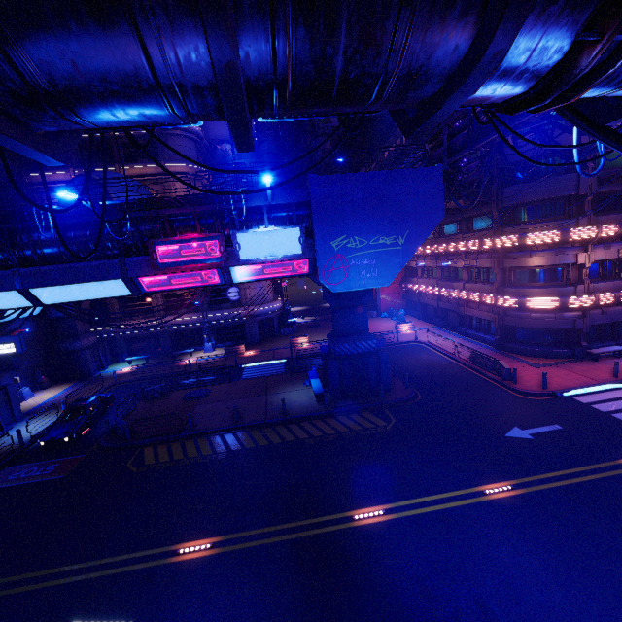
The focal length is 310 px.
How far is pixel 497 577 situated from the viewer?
8.83 metres

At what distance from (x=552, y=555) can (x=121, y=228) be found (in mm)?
21367

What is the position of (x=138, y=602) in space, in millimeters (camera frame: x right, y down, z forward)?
(-5122, 8643, 9234)

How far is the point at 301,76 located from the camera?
6.54 ft

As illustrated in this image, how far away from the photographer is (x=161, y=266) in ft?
52.0

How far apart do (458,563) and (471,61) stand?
40.2 feet

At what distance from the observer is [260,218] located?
16484 mm

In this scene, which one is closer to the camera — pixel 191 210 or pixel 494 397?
pixel 191 210

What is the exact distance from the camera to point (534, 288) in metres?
23.3

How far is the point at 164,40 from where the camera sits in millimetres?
1700

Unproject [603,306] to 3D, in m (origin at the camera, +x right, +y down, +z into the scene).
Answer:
(21.45, -0.32, 22.84)

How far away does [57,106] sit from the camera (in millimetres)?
1986

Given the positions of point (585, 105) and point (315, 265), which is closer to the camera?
point (585, 105)

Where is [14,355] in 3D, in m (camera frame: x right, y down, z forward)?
(-14.04, 2.09, 14.71)

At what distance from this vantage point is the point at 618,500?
430 inches

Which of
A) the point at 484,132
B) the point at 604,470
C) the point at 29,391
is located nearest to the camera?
the point at 604,470

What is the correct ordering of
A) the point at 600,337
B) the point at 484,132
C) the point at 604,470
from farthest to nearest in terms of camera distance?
the point at 600,337 → the point at 484,132 → the point at 604,470

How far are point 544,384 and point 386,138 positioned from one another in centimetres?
2192

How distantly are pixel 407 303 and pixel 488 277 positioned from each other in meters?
18.2

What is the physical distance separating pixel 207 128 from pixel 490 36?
51.1m

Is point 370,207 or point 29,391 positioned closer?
point 370,207

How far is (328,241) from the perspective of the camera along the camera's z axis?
16609 millimetres

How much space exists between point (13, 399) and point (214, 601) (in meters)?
23.0
